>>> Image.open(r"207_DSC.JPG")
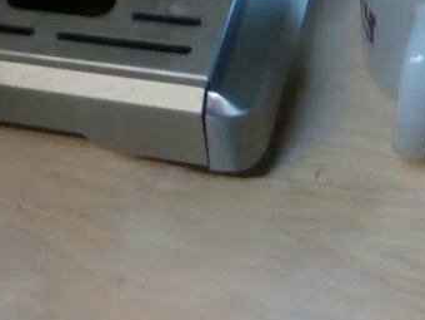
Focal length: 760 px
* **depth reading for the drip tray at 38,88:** 36.6cm
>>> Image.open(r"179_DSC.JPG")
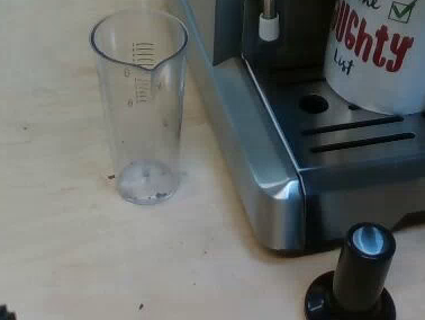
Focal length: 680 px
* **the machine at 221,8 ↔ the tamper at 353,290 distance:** 19.8cm
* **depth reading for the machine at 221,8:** 43.7cm
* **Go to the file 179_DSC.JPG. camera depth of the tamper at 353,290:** 34.3cm
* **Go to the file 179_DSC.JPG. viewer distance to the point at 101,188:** 44.4cm
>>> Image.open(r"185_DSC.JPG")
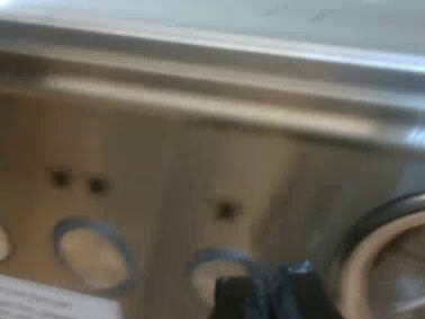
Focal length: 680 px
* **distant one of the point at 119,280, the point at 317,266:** The point at 119,280
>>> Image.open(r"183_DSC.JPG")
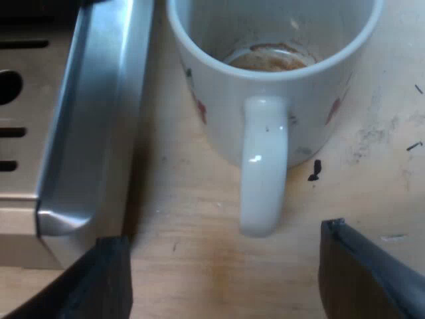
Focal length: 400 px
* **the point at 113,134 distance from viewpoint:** 19.2cm
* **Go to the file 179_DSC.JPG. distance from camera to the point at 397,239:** 42.0cm
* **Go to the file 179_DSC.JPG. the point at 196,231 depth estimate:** 42.0cm
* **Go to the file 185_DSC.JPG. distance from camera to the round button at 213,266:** 13.4cm
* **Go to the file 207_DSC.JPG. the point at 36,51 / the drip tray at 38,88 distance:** 1.9cm
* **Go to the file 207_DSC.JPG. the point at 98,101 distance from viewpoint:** 35.7cm
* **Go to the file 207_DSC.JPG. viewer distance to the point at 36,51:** 37.1cm
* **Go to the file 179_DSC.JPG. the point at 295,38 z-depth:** 45.2cm
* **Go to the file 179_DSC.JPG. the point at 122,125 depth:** 38.9cm
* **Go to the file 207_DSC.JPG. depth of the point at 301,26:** 38.8cm
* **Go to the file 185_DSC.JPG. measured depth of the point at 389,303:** 12.4cm
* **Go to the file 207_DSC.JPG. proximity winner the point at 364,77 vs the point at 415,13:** The point at 415,13
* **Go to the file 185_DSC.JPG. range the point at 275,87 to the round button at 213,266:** 4.3cm
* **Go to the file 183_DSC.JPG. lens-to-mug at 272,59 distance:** 25.0cm
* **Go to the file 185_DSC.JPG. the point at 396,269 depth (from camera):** 11.9cm
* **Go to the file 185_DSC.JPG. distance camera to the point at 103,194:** 13.4cm
